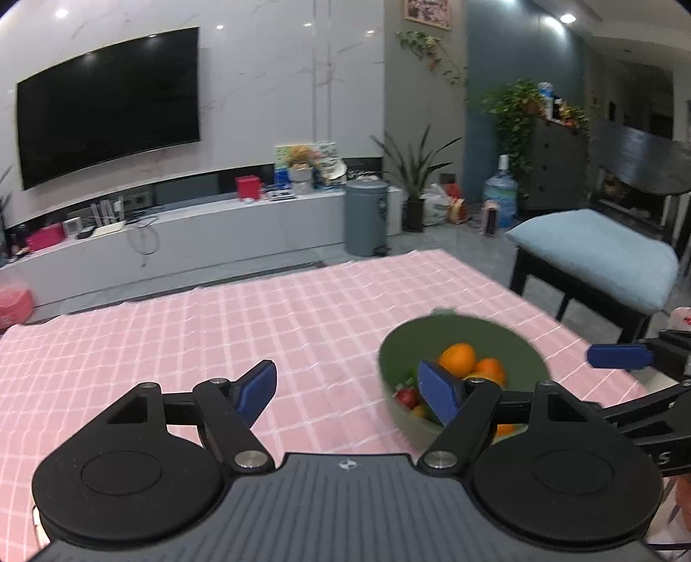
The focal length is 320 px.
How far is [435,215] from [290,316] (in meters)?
1.922

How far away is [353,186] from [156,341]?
4.439ft

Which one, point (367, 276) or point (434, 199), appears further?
point (434, 199)

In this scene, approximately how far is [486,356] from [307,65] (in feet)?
6.219

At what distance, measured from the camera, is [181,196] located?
1655mm

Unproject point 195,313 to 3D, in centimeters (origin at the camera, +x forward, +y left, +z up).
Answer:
(53.3, 27.2, -4.7)

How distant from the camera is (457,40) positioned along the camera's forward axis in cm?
179.5

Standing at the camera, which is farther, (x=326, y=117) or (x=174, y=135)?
(x=326, y=117)

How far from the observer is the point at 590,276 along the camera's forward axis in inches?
21.25

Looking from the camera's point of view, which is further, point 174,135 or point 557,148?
point 557,148

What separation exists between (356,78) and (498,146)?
1.372 metres

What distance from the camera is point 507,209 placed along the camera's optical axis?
2.173 metres

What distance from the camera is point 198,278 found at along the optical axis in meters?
1.541

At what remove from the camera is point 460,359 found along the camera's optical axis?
33.2 centimetres

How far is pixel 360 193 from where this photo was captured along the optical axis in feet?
5.272

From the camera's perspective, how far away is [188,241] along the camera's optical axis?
1.536m

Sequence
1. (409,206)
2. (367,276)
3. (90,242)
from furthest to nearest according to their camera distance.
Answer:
(409,206) > (90,242) > (367,276)

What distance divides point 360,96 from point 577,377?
197.6 centimetres

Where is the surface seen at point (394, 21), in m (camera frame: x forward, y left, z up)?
(1.602, -0.318, 1.784)

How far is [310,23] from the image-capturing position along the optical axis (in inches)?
56.71

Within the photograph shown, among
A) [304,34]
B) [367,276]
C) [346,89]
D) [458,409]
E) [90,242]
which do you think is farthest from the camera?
[346,89]

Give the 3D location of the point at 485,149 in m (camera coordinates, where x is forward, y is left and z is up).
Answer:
(2.311, -1.142, 1.133)

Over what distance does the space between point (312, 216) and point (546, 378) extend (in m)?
1.610
